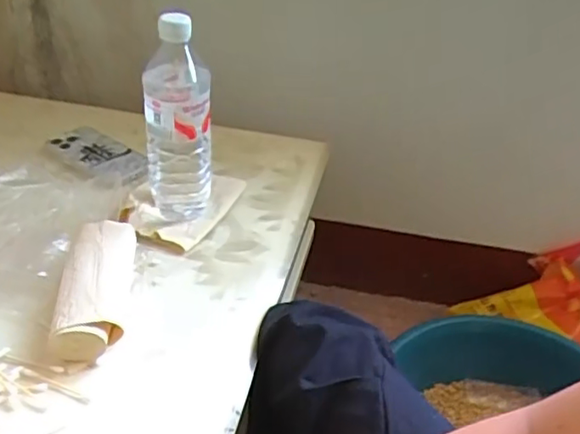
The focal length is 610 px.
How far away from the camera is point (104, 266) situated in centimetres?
56.1

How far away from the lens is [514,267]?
1035 millimetres

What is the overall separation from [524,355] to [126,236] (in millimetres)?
649

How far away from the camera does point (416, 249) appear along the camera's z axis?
1.04m

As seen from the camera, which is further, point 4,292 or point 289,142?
point 289,142

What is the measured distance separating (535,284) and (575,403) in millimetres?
703

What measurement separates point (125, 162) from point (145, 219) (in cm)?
10.3

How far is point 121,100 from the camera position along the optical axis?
99.6cm

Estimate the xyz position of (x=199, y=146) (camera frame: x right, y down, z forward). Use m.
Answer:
(-0.093, -0.072, 0.615)

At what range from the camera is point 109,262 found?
0.57 m

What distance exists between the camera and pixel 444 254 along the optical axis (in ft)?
3.40

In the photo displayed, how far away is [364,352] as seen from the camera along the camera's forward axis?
0.51 meters

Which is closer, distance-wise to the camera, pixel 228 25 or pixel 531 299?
pixel 228 25

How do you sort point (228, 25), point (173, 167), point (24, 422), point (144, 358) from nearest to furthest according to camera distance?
point (24, 422)
point (144, 358)
point (173, 167)
point (228, 25)

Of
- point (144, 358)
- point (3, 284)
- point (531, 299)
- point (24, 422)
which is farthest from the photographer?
point (531, 299)

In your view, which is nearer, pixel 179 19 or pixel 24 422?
pixel 24 422

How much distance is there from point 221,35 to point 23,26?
439 mm

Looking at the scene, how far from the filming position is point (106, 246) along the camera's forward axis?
0.57m

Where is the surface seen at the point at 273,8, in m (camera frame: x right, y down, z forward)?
(-0.015, -0.191, 0.553)

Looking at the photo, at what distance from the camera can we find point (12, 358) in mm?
509

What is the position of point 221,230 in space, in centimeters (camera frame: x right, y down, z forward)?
(-7.4, 1.5, 65.2)

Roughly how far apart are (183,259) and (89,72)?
52.1 centimetres

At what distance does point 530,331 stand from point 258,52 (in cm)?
57.3
